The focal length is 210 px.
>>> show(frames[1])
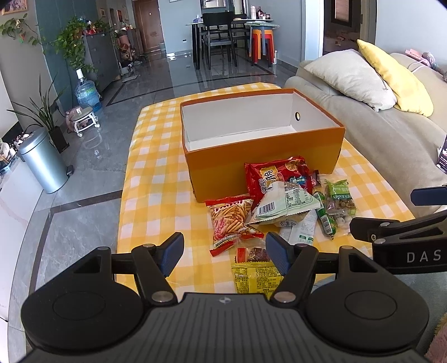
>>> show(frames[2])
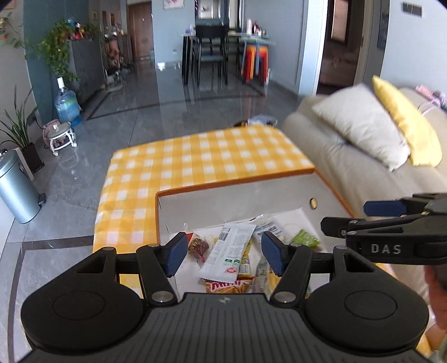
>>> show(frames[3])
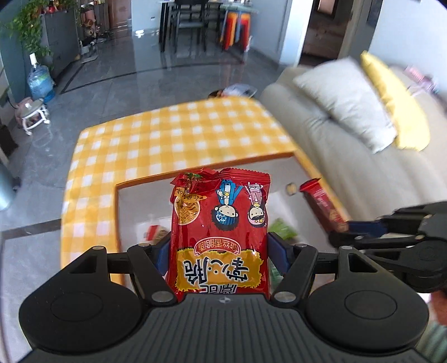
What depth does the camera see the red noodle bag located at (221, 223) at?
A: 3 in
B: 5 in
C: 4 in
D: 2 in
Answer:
B
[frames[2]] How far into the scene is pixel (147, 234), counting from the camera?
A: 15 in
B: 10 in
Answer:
A
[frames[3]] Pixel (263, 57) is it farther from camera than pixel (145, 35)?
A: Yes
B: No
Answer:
B
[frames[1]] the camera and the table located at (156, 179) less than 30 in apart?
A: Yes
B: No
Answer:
A
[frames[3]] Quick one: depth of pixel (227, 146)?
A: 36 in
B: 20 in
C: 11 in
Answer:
B
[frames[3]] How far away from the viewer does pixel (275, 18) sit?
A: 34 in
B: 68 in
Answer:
B
